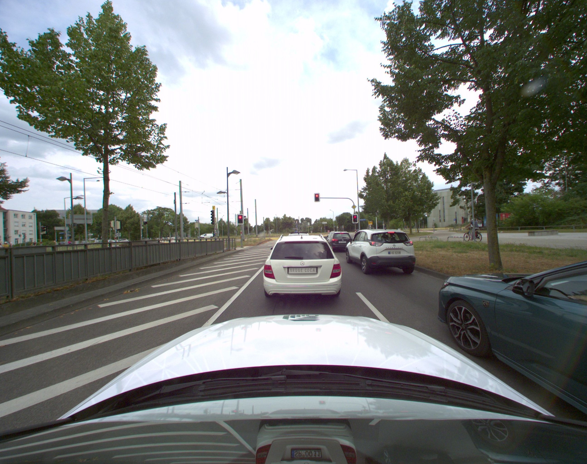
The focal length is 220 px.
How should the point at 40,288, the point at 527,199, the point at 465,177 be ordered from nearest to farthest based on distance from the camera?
the point at 40,288 → the point at 465,177 → the point at 527,199

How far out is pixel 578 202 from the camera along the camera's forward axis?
33.5 meters

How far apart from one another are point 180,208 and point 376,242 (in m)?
29.3

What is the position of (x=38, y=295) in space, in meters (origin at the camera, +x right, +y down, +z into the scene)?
(-5.09, 1.25, 4.52)

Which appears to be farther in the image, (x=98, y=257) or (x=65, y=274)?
(x=98, y=257)

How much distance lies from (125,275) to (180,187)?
27.0m

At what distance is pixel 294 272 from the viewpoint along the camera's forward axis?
453 centimetres

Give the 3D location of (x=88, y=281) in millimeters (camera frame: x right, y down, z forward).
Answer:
(-5098, 1223, 5585)

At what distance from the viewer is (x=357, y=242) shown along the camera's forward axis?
8713mm

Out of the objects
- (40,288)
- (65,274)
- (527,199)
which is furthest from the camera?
(527,199)

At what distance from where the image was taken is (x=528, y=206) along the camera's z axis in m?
35.9

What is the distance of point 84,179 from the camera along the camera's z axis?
1177 inches

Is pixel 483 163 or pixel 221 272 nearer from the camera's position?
pixel 483 163

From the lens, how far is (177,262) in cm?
929

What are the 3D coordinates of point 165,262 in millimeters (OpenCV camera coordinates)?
(-5223, 1233, 9143)

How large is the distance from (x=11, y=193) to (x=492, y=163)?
3698cm

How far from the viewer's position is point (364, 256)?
794 cm

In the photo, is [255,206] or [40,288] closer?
[40,288]

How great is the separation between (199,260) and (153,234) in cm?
8282

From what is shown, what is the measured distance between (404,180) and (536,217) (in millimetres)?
26602

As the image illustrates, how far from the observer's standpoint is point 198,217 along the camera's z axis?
34605 mm

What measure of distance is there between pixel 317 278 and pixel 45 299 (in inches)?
217

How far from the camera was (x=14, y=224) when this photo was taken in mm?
74456
